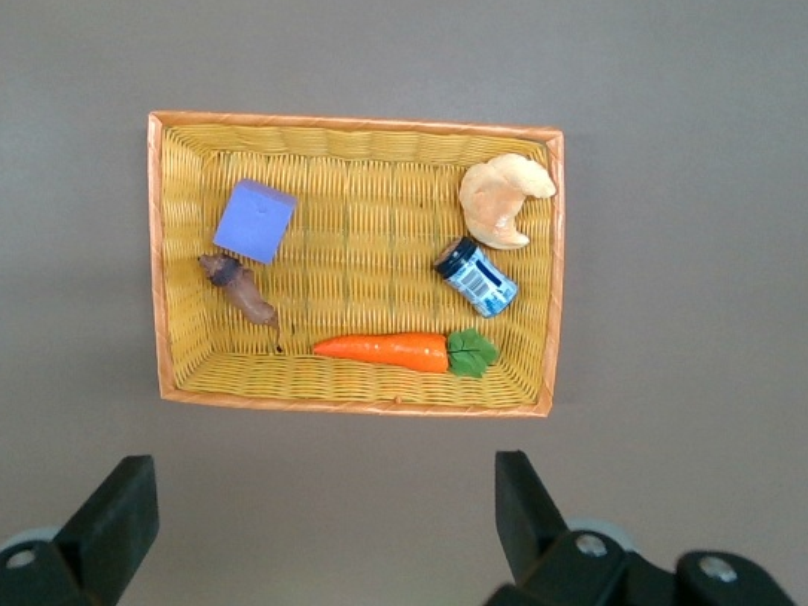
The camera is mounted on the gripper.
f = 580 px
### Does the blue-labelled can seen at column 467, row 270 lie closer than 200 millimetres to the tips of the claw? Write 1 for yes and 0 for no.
0

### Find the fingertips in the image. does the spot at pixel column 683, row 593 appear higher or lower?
lower

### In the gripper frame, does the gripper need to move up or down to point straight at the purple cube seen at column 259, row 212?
up

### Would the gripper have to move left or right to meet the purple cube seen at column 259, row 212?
left

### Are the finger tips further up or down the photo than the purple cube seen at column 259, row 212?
down

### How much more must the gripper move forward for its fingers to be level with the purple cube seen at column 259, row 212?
approx. 390 millimetres

